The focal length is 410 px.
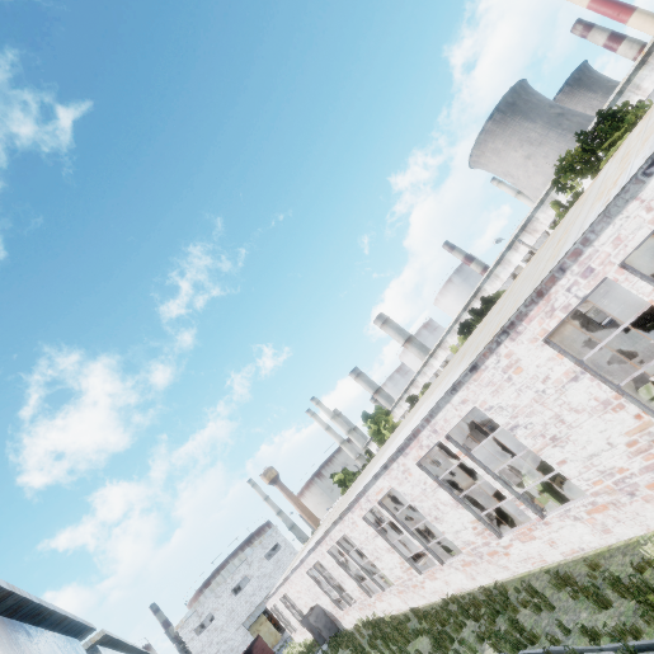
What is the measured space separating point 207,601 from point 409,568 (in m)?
50.2

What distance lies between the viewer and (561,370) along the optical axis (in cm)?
850

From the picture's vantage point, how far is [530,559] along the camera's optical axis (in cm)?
1154

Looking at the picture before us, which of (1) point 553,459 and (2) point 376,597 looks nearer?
(1) point 553,459

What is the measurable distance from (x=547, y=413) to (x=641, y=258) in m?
9.03

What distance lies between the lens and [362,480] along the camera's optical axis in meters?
19.1

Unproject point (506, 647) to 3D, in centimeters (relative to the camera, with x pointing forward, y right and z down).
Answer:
(898, 406, 732)

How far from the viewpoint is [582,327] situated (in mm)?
10959

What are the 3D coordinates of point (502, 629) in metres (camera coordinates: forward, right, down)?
(10.53, 4.65, 8.09)

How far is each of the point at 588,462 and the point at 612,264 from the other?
4.54m

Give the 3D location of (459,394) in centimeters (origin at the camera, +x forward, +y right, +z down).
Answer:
(1052, 336, 178)

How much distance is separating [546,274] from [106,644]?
56.9 feet

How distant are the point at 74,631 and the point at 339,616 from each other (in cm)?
2063

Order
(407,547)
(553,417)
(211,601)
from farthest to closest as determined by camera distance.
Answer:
(211,601) > (407,547) > (553,417)

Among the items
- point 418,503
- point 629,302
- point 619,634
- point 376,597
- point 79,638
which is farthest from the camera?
point 376,597

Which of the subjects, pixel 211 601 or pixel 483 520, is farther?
pixel 211 601

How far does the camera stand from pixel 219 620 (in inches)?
2038

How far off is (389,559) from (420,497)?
5.62 meters

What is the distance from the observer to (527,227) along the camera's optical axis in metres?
40.6

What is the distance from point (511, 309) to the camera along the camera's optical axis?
366 inches

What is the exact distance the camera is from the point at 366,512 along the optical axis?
1653 centimetres

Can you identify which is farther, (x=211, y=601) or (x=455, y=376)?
(x=211, y=601)

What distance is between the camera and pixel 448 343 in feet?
172
